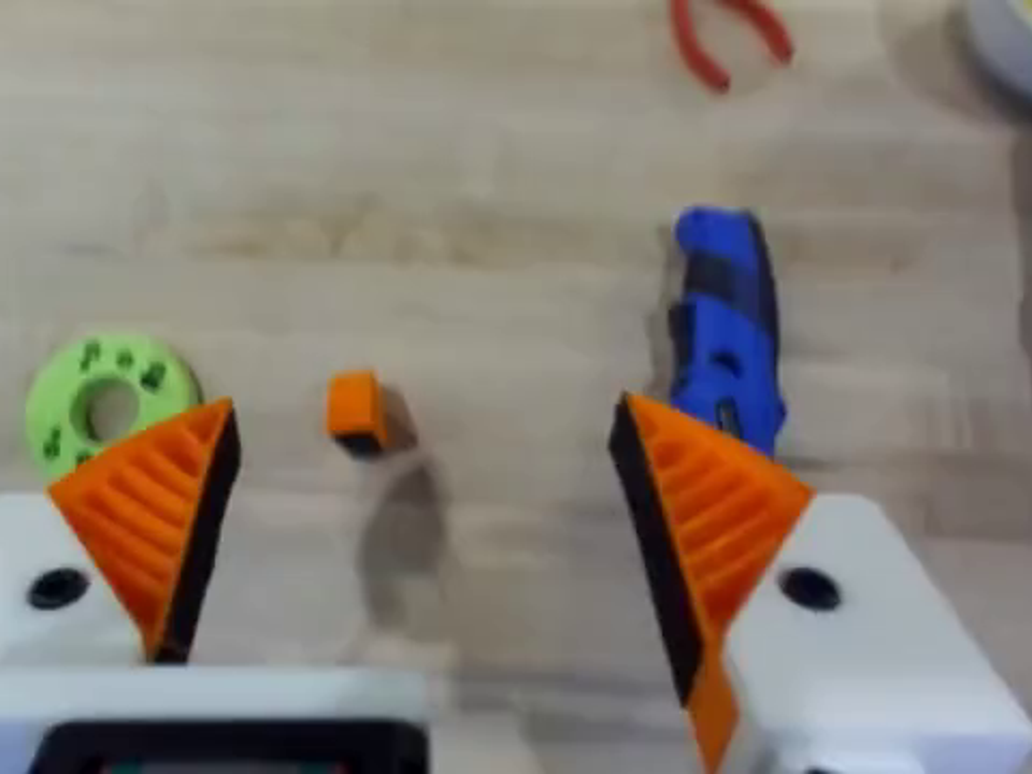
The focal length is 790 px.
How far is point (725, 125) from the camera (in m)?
0.461
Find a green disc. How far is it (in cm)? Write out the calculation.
Pixel: (125, 357)
Edges: (27, 431), (173, 353)
Size in the image = √((173 - 27)² + (431 - 353)²) = 166 px
True size ≈ 8.6 cm
Distance = focal length × true size / size in the image = 790 × 8.6 / 166 = 40.9 cm
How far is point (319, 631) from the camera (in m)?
0.403
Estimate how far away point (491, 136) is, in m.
0.468
